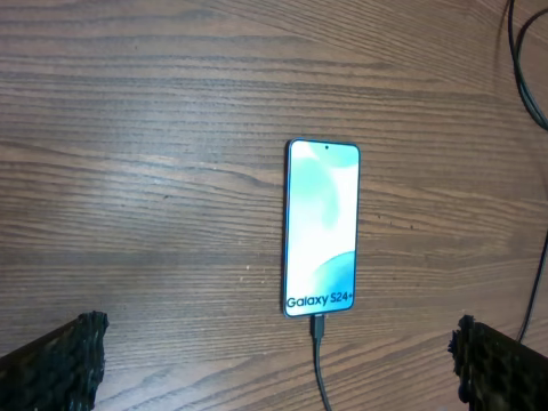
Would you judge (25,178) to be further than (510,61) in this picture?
No

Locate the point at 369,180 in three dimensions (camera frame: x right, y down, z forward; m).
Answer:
(0.095, -0.025, 0.369)

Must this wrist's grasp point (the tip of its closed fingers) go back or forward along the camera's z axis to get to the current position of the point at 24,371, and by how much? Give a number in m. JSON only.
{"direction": "back", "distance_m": 0.025}

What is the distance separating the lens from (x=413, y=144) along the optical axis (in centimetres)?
39.1

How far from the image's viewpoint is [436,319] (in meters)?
0.420

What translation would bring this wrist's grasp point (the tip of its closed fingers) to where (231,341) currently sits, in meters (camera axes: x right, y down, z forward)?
(-0.038, 0.082, 0.221)

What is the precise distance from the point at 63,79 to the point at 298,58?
0.186 metres

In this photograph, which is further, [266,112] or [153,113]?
[266,112]

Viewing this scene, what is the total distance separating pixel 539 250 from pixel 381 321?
11.22 inches

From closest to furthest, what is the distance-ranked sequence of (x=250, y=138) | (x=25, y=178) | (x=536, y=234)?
(x=25, y=178) < (x=250, y=138) < (x=536, y=234)

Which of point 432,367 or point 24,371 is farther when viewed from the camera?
point 432,367

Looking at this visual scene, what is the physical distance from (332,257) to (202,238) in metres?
0.123

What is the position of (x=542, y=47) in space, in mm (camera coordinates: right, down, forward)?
(358, -211, 479)

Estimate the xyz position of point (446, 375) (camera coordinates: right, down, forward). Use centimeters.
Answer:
(20.6, 20.2, 43.3)

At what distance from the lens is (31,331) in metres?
0.254

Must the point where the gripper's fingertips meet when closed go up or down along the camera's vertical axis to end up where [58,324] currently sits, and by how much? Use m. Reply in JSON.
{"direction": "down", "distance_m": 0.049}

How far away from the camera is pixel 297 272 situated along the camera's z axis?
0.331 metres

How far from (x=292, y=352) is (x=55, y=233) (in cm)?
22.1

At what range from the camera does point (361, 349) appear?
1.232 feet

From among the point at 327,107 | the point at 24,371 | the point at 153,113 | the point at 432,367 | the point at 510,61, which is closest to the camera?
the point at 24,371

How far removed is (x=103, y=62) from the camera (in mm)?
264

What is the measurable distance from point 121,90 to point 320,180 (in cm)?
17.6

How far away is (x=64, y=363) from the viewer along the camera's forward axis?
8.1 centimetres

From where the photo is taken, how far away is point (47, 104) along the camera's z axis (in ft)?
0.823

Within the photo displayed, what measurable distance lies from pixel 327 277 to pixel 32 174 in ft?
0.808

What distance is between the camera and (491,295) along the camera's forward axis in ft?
1.509

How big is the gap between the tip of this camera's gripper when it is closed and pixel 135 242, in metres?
0.212
